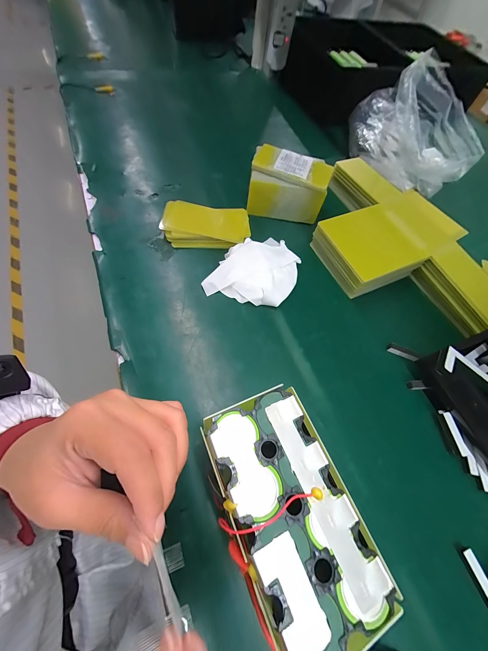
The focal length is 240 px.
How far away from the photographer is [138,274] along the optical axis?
0.383 meters

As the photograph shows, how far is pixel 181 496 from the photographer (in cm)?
26.7

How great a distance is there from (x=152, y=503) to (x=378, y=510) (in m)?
0.278

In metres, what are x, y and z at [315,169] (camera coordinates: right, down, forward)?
(0.125, -0.272, 0.426)

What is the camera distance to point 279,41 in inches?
25.75

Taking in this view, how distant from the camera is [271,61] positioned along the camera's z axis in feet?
2.224

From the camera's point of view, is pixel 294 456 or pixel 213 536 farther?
pixel 213 536

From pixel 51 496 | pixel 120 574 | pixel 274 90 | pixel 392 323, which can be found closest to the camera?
pixel 51 496

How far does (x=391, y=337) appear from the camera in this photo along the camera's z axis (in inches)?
15.35

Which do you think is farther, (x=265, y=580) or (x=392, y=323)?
(x=392, y=323)

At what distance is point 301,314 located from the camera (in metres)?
0.387

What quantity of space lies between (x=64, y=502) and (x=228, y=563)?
0.193 m

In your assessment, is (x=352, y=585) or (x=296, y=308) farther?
(x=296, y=308)

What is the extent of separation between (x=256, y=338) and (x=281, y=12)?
0.839 metres

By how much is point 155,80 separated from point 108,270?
0.602 metres

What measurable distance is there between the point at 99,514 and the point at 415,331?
44.4 cm

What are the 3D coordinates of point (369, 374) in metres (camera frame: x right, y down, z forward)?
(0.185, 0.073, 0.360)

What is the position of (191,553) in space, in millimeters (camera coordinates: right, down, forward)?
(-52, 224, 241)

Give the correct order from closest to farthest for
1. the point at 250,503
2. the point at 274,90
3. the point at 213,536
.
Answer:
the point at 250,503 → the point at 213,536 → the point at 274,90

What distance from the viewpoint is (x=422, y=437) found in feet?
1.066

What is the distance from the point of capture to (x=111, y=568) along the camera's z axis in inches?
11.14

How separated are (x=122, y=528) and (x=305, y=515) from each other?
105mm

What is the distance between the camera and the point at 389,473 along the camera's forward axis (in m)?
0.299
